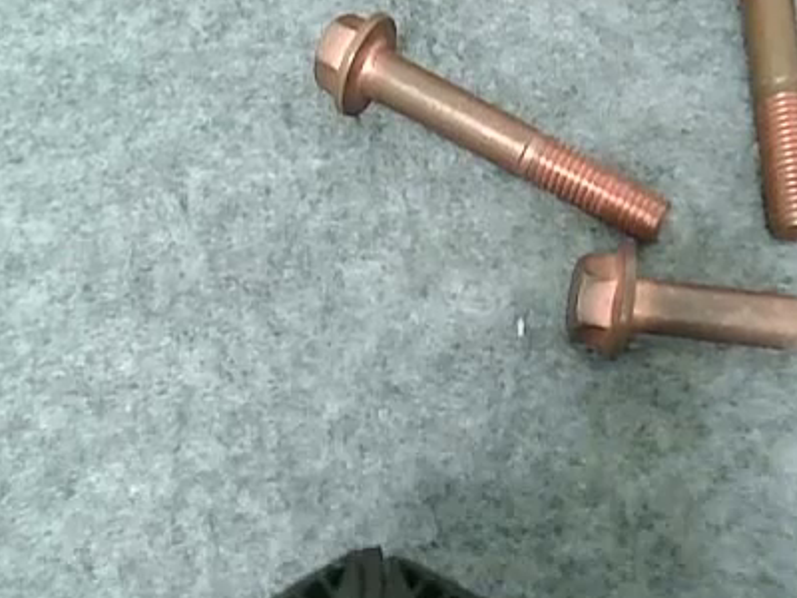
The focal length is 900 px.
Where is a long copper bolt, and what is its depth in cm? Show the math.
Location: (359, 70)
Edge pixels: (321, 35), (599, 218)
Size in the image = √((599 - 321)² + (218 - 35)²) = 333 px
Actual size ≈ 6.5 cm
Distance from the camera = focal length · actual size / size in the image = 900 · 6.5 / 333 = 17.6 cm
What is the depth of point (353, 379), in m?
0.171
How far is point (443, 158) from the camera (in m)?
0.183
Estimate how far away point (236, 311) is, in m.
0.176
